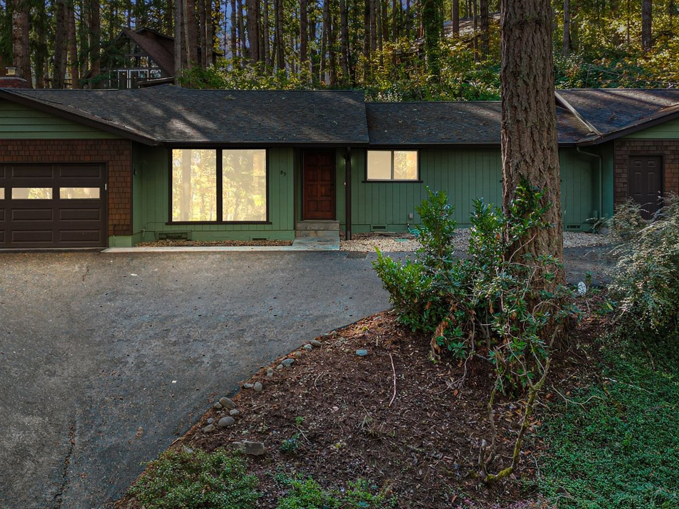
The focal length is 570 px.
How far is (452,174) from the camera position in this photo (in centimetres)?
1325

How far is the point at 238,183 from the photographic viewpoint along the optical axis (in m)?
12.5

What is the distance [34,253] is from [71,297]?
4161mm

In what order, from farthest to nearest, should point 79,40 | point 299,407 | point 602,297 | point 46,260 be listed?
1. point 79,40
2. point 46,260
3. point 602,297
4. point 299,407

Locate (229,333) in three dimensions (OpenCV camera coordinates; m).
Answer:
(-1.15, 0.81, 6.18)

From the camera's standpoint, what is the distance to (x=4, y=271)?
373 inches

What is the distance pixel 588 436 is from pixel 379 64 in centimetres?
1836

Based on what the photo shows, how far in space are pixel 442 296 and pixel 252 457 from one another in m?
2.25

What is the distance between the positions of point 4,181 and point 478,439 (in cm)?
1099

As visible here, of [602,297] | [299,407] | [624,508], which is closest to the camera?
[624,508]

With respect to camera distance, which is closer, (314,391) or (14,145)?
(314,391)

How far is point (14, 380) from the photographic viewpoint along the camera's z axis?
5.23 meters

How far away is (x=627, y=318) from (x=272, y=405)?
3.36 m

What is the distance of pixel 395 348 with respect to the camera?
5136 millimetres

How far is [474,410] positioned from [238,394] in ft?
5.97

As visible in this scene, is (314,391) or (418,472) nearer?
(418,472)

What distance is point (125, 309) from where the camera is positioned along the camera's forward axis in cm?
721

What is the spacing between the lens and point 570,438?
394cm

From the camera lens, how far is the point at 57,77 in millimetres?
18553

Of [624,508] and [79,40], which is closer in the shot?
[624,508]

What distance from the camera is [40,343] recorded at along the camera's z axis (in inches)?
239

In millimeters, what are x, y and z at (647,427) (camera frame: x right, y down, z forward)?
(2193, 1221, 4001)

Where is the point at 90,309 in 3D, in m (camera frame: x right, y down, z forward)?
(-3.02, 0.64, 7.25)
